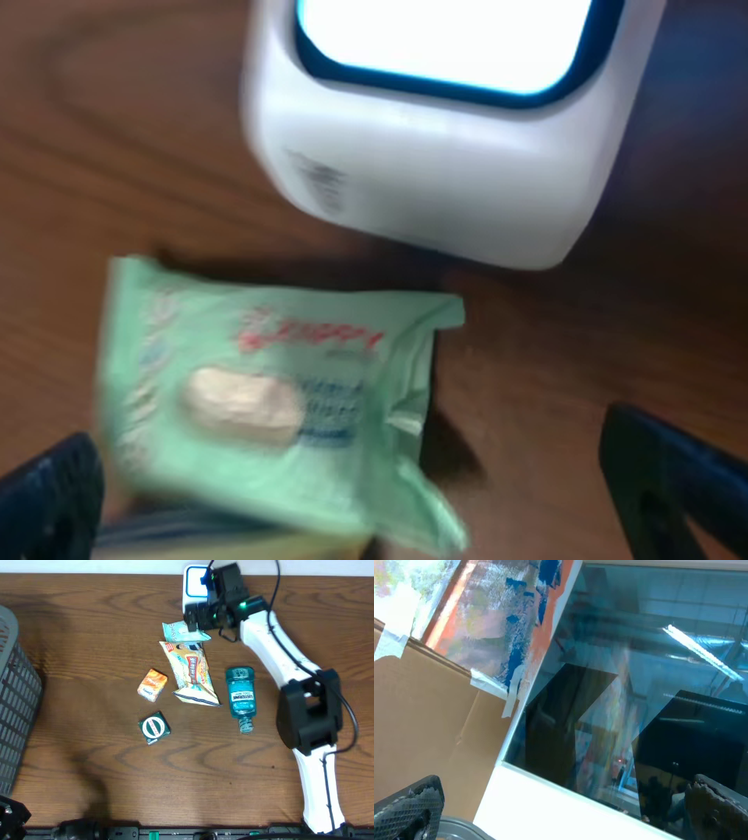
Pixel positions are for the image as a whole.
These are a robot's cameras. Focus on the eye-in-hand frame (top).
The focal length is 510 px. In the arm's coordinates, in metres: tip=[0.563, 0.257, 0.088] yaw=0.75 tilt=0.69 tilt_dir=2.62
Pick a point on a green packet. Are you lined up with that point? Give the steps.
Green packet: pixel (260, 406)
Where the gripper would land, going straight down: (388, 433)
Gap right in the image ≈ -0.043 m
Gap up in the image ≈ 0.008 m
Image right, in the arm's axes = (cos(yaw), sin(yaw)) = (cos(0.75), sin(0.75)) = (0.732, 0.682)
Image up, in the arm's axes = (-sin(yaw), cos(yaw)) = (-0.682, 0.732)
Move = gap right · image right + gap up · image up = -0.043 · (0.732, 0.682) + 0.008 · (-0.682, 0.732) = (-0.037, -0.023) m
New position = tip + move = (0.563, 0.257) + (-0.037, -0.023) = (0.526, 0.234) m
Distance to move = √((-0.037)² + (-0.023)²) = 0.044 m
Lined up (within 0.02 m)? 0.044 ≥ 0.02, so no
